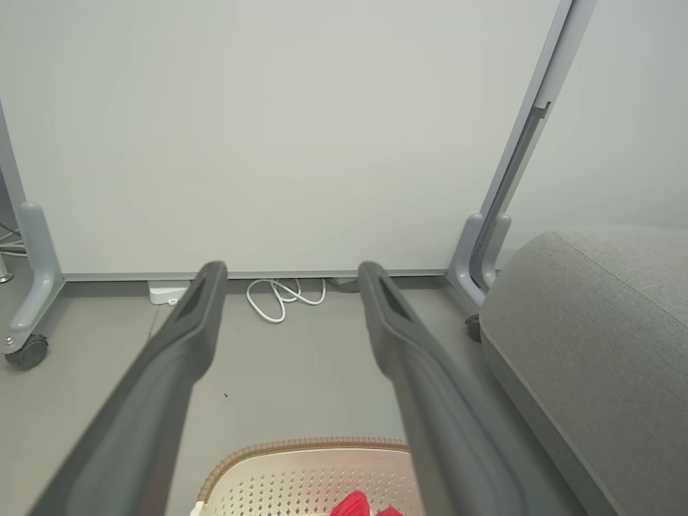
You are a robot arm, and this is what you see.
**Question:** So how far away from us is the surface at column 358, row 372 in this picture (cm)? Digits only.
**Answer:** 71

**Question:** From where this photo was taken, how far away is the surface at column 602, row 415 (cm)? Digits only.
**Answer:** 47

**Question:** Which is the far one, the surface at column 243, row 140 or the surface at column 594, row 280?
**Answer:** surface at column 243, row 140

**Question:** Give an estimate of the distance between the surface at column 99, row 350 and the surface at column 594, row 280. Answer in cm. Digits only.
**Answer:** 84

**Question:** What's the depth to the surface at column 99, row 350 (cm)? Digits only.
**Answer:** 63

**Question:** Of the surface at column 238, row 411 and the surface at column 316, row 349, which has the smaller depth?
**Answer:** surface at column 238, row 411

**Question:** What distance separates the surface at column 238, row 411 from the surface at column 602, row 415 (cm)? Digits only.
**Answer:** 52

